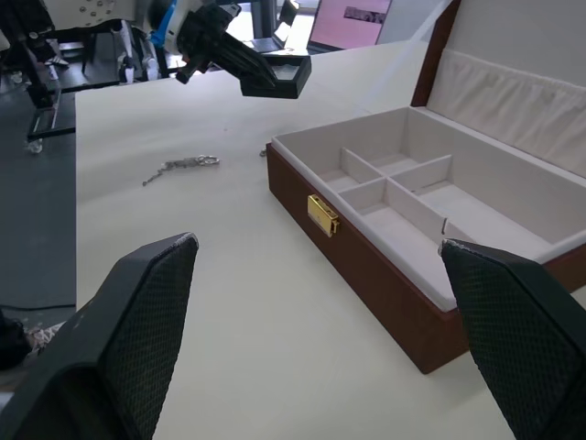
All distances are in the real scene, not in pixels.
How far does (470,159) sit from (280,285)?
0.697 feet

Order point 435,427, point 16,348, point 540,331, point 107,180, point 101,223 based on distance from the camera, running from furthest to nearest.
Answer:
point 16,348 > point 107,180 > point 101,223 > point 435,427 > point 540,331

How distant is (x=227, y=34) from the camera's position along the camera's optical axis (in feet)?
1.29

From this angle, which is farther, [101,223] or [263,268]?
[101,223]

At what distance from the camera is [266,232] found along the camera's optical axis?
12.20 inches

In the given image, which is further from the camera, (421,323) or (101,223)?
(101,223)

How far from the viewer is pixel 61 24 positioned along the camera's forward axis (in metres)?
0.34

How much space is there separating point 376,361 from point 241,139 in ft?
1.04

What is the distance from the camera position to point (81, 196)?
1.205 ft

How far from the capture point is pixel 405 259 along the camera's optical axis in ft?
0.65

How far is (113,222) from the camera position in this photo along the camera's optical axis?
0.33m

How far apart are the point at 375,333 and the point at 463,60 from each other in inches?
13.08

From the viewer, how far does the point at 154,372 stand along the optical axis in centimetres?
7.0

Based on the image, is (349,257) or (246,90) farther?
(246,90)

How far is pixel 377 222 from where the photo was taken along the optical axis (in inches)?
12.10

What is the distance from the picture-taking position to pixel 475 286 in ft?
0.28

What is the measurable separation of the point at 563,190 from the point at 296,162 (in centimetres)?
20.3

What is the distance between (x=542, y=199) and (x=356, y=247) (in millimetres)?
165

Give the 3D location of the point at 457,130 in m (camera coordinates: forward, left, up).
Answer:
(0.334, -0.155, 0.083)

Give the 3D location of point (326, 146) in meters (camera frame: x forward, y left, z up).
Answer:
(0.357, -0.034, 0.072)

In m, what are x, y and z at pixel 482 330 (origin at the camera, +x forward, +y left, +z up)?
(0.082, -0.044, -0.026)

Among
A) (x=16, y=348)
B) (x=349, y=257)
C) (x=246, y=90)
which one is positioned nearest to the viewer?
(x=349, y=257)

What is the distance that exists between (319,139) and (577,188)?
0.21 metres
